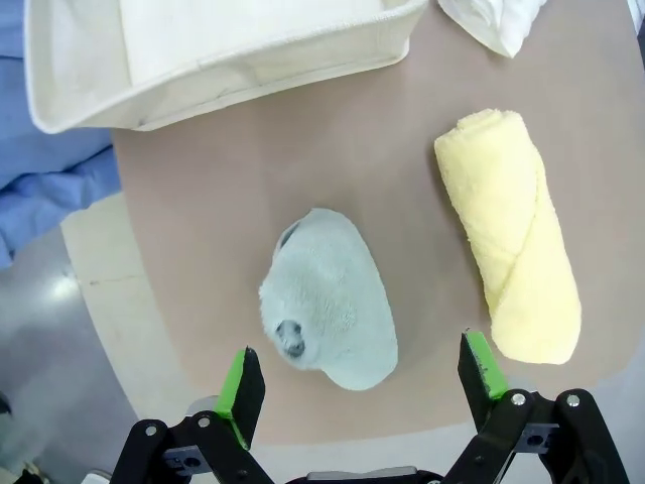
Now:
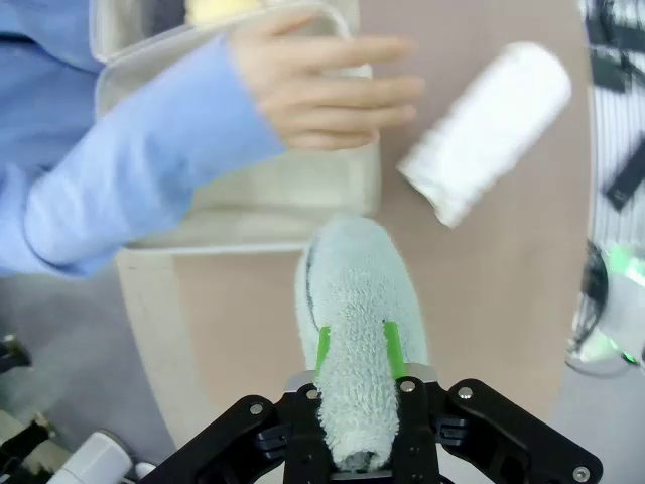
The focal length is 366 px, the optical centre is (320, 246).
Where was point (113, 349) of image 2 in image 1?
[91, 378]
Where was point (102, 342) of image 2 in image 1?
[78, 373]
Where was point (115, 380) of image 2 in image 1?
[99, 413]
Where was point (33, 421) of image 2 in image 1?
[25, 471]
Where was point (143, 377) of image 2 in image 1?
[128, 405]
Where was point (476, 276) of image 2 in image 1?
[545, 132]
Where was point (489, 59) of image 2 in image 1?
out of view
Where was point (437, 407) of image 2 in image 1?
on the gripper
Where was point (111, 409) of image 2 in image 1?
[101, 446]
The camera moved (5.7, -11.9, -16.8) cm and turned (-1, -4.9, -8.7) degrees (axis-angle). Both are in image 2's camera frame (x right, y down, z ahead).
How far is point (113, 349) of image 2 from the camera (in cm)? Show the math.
In image 1: (91, 378)
Lens distortion: too large to triangulate
Depth by eye ≈ 189.2 cm
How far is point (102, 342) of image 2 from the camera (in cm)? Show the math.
In image 1: (78, 373)
Lens distortion: too large to triangulate
Depth by eye ≈ 190.6 cm
